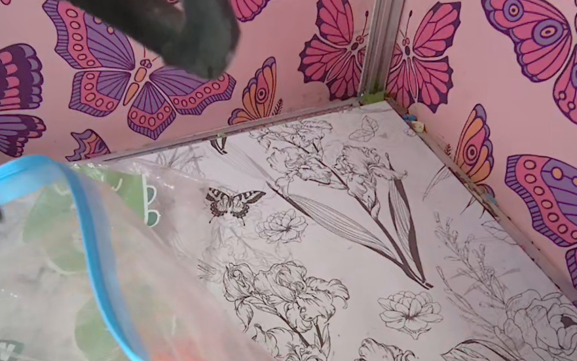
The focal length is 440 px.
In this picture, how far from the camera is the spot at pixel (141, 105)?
28.0 inches
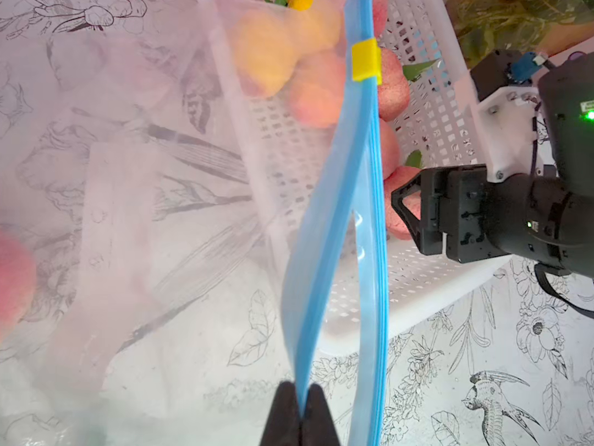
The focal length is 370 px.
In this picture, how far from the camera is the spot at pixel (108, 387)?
11.6 inches
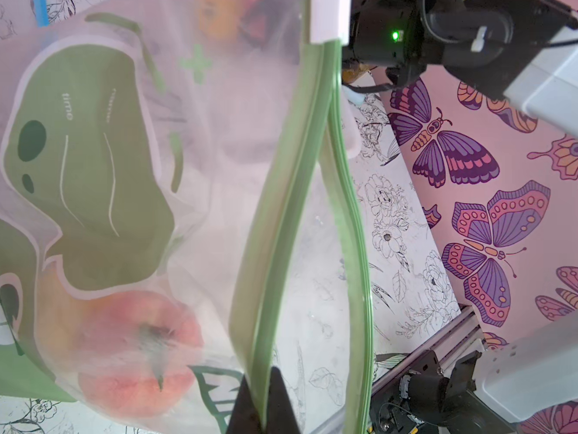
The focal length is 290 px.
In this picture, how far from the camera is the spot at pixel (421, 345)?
22.7 inches
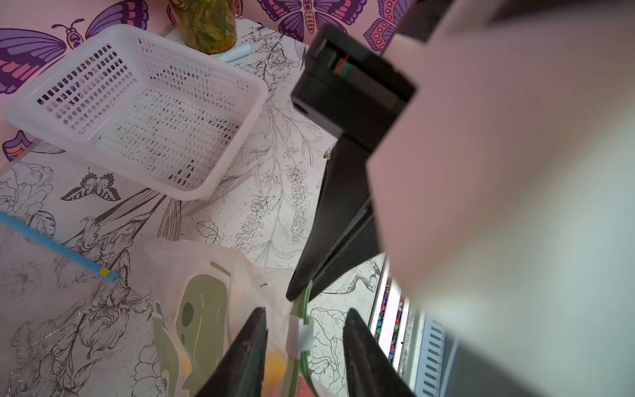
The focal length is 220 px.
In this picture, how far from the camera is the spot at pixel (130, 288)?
14.2 inches
